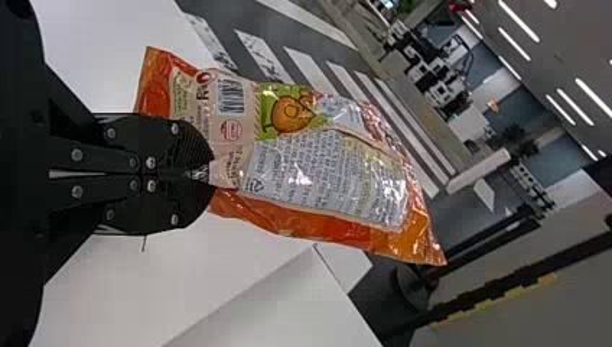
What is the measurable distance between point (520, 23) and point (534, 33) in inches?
15.90

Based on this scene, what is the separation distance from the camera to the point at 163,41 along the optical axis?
0.589m

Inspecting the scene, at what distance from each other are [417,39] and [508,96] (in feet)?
16.167

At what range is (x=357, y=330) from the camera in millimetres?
525

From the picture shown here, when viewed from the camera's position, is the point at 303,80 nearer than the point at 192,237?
No

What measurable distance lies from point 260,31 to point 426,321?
2983 millimetres

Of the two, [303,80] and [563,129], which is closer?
[303,80]

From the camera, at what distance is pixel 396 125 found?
473.6 cm

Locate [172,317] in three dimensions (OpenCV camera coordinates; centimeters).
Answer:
(-13.8, 14.5, 31.1)

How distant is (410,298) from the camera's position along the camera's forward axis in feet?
6.644

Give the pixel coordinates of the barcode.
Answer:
(231, 99)

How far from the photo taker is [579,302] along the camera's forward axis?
1.612 meters

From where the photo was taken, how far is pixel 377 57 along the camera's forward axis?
6.516 meters

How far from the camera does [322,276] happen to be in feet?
1.736

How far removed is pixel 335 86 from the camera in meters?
3.843

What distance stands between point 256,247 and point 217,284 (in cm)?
8.3

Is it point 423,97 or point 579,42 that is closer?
point 579,42

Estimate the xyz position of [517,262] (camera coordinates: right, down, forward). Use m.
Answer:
(1.277, 0.558, 1.921)
